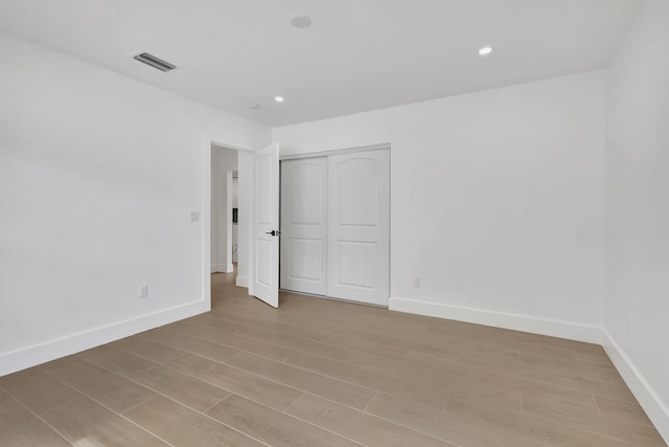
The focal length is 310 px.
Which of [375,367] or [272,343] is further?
[272,343]

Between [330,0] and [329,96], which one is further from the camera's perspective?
[329,96]

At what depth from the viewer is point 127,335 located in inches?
118

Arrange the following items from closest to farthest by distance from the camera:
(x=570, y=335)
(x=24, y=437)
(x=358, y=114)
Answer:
(x=24, y=437) → (x=570, y=335) → (x=358, y=114)

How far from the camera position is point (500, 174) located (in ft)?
10.7

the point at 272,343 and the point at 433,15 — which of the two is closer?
the point at 433,15

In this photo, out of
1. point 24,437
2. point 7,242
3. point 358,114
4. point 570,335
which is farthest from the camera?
point 358,114

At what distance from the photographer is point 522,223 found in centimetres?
316

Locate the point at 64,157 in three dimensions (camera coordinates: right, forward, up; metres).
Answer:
(-2.26, 2.59, 0.55)

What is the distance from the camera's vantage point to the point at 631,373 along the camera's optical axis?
2.05 m

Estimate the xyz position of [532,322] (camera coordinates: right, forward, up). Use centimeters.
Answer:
(200, 311, -100)

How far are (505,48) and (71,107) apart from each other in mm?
3636

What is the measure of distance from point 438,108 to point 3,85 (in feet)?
12.7

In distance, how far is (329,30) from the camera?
7.32ft

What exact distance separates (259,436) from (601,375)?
8.06ft

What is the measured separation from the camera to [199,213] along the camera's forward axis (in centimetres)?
370

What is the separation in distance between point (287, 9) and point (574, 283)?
338 centimetres

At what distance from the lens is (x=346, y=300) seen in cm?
428

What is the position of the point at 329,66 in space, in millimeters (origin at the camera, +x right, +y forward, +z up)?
(-42, 2779, 1412)

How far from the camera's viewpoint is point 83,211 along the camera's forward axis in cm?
270

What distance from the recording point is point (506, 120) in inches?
127

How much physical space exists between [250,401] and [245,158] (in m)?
3.71

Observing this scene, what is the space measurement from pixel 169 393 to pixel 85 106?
8.21ft
